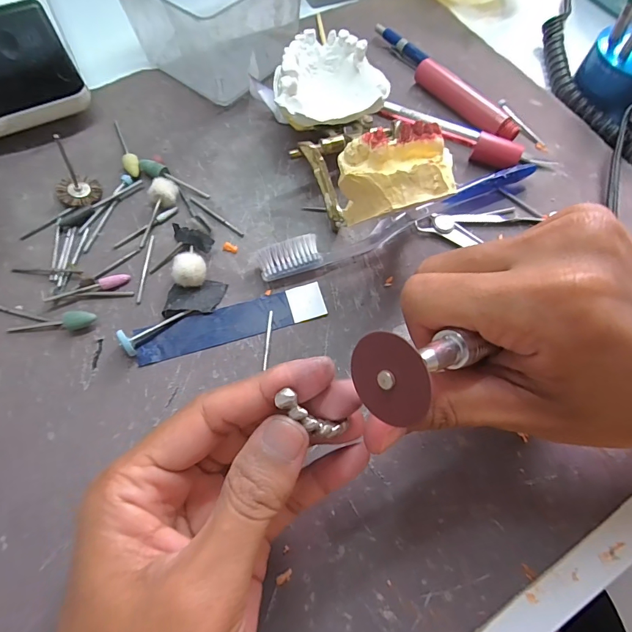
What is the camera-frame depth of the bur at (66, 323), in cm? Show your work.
Opposite edges: (10, 327), (91, 327)
True size across the line of sight ≈ 4.3 cm
Apparent size = 91 - 10 = 81 px
Focal length ≈ 400 px
Distance from the camera = focal length * true size / apparent size = 400 * 4.3 / 81 = 21.2 cm
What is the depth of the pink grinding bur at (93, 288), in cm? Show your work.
Opposite edges: (44, 301), (131, 277)
True size across the line of sight ≈ 5.0 cm
Apparent size = sqrt((131 - 44)^2 + (301 - 277)^2) = 90 px
Distance from the camera = focal length * true size / apparent size = 400 * 5.0 / 90 = 22.2 cm
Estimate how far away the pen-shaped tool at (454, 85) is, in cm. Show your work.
Opposite edges: (375, 30), (516, 136)
True size across the line of sight ≈ 13.0 cm
Apparent size = sqrt((516 - 375)^2 + (136 - 30)^2) = 176 px
Distance from the camera = focal length * true size / apparent size = 400 * 13.0 / 176 = 29.5 cm
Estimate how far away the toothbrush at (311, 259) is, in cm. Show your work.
Opposite edges: (258, 262), (534, 172)
True size across the line of sight ≈ 17.7 cm
Apparent size = sqrt((534 - 258)^2 + (262 - 172)^2) = 290 px
Distance from the camera = focal length * true size / apparent size = 400 * 17.7 / 290 = 24.4 cm
